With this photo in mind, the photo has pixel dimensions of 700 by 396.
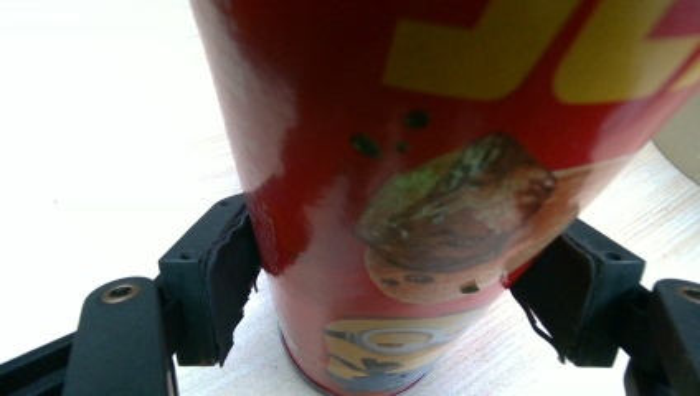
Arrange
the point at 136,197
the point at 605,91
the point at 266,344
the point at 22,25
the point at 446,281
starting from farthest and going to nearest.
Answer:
the point at 22,25 → the point at 136,197 → the point at 266,344 → the point at 446,281 → the point at 605,91

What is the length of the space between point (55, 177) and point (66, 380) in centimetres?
18.1

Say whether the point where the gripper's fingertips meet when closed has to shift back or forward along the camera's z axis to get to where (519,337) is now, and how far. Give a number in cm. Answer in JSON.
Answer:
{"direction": "forward", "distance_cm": 4.1}

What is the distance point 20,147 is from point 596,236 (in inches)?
10.33

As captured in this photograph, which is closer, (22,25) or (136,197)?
(136,197)

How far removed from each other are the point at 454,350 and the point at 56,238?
184 millimetres

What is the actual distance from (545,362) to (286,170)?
0.154 meters

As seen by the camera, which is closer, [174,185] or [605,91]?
[605,91]

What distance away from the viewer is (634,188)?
217mm

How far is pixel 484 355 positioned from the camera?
149 millimetres

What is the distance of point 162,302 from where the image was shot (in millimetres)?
68

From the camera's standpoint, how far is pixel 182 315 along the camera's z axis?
2.73 inches

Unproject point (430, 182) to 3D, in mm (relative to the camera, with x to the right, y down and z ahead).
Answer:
(9, -2, 42)

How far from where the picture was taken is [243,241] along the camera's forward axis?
83 mm

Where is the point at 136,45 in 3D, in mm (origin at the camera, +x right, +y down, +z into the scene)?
(-160, -114, 266)

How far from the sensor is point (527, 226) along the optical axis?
4.9cm

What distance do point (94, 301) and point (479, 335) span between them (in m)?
0.142

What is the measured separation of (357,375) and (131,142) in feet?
0.592

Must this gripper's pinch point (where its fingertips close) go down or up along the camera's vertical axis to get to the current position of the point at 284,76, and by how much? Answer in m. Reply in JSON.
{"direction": "up", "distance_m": 0.020}

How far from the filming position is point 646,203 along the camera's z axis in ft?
0.688

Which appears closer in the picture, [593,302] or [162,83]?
[593,302]

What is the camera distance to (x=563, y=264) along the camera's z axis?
0.076 m

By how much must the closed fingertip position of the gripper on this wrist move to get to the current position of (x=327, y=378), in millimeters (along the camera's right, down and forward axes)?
(-16, 42, -16)

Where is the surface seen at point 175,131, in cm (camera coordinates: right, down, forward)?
(-10.4, -4.0, 21.2)

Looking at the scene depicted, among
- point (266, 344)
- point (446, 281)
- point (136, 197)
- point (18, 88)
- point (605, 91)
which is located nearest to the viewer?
point (605, 91)

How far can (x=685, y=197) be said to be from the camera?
0.216 metres

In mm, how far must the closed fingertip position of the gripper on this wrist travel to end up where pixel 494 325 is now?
84
